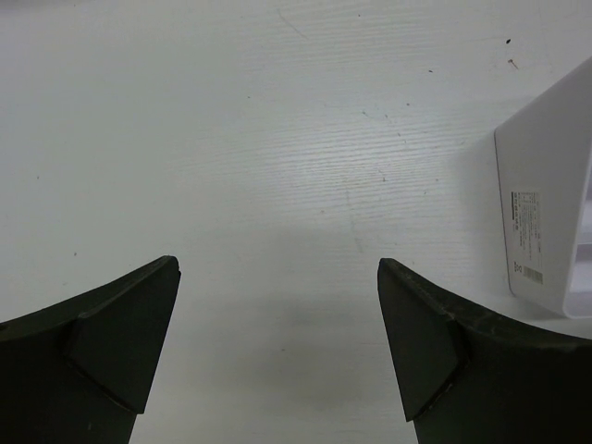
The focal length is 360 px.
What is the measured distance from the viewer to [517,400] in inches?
2.32

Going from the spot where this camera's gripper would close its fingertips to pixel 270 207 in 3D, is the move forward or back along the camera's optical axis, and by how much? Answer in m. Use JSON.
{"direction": "forward", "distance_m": 0.171}

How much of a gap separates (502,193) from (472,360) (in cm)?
26.2

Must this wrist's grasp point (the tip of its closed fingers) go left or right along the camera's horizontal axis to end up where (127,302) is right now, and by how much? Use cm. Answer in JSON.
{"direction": "left", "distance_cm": 4.2}

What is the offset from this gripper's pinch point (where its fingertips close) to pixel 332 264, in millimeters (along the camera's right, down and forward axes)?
(43, 16, 163)

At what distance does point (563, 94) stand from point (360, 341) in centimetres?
22.2

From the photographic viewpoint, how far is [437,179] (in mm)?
302

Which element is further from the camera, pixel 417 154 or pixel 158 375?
pixel 158 375

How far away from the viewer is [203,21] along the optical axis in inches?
13.11

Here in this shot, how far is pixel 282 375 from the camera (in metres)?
0.32

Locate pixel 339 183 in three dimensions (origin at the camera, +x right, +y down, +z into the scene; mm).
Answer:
(44, -36, 313)

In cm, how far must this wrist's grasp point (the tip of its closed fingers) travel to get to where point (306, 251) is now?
16.7

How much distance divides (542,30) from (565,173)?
165 millimetres

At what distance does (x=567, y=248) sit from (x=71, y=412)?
0.818 ft

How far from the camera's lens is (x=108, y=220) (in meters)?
0.34

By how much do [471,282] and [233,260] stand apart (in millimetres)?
202

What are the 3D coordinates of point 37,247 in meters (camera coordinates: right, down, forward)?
(-0.246, 0.021, 0.352)

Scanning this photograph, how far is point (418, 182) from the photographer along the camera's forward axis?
0.998 feet

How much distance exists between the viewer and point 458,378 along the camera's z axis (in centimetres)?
7.8

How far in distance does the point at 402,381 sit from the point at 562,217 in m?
0.17

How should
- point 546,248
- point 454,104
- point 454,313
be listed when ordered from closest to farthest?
point 454,313
point 546,248
point 454,104

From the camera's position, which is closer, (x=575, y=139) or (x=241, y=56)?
(x=575, y=139)

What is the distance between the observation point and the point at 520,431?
0.06 meters

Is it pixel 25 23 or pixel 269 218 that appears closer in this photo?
pixel 269 218

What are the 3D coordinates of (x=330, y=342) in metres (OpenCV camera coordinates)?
(0.036, 0.100, 0.310)

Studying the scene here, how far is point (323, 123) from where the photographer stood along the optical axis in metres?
0.32

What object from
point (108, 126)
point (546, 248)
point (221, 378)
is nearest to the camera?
point (546, 248)
